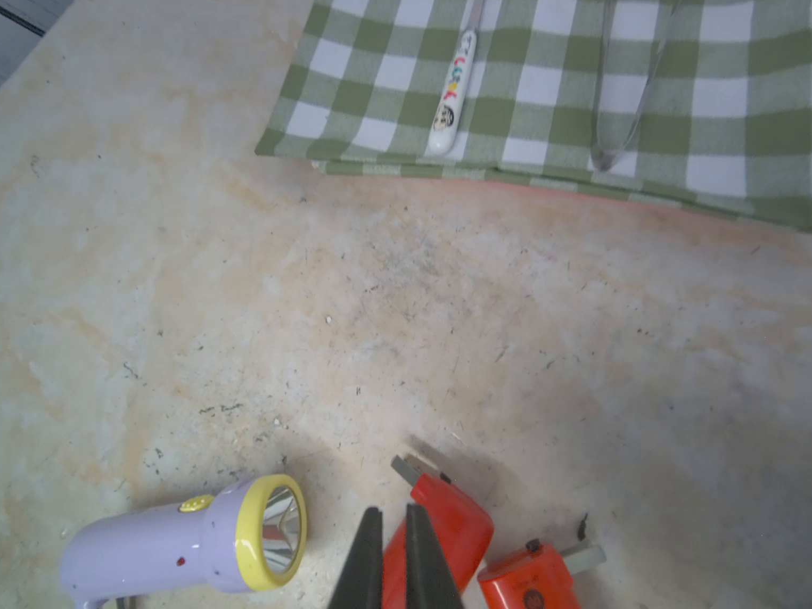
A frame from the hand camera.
Operator: What side-to-side motion aligns the claw with the red flashlight at (450, 529)?
Robot: Right by 2.2 cm.
Operator: As seen by the hand camera, should the hand move up or down to line up on the red flashlight at (450, 529)?
Robot: Down.
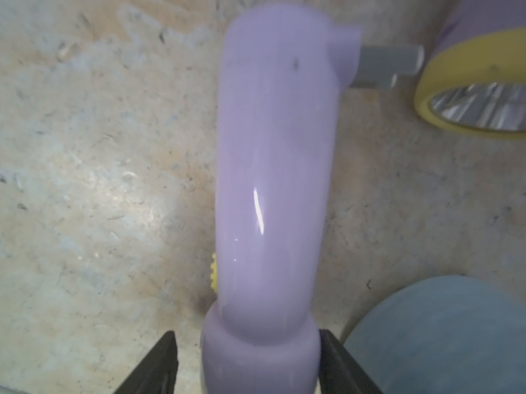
Operator: What side-to-side motion aligns the claw with the blue cup at (449, 340)?
Robot: Right by 7.9 cm.
Operator: As seen by the hand camera, should the hand move up or down to line up on the purple flashlight at (503, 58)?
Robot: Up.
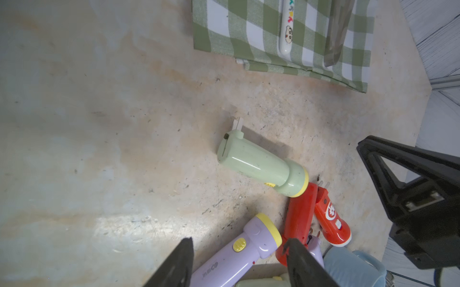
Operator: What side-to-side motion aligns the claw with the purple flashlight at (231, 258)?
Robot: Left by 0.5 cm.
Operator: As seen by the hand camera, should the hand move up or down to line up on the purple flashlight at (231, 258)?
Robot: Down.
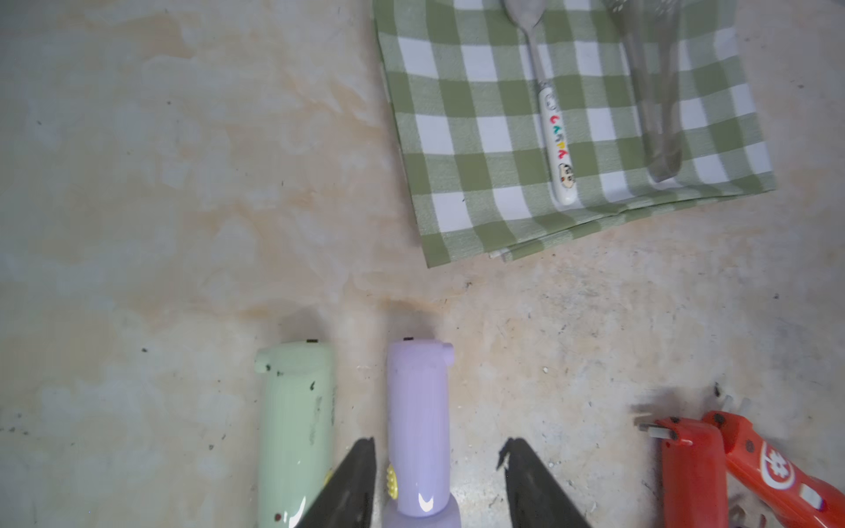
Operator: What side-to-side motion aligns the claw with the pale green flashlight at (295, 420)?
Robot: Left by 7.0 cm.
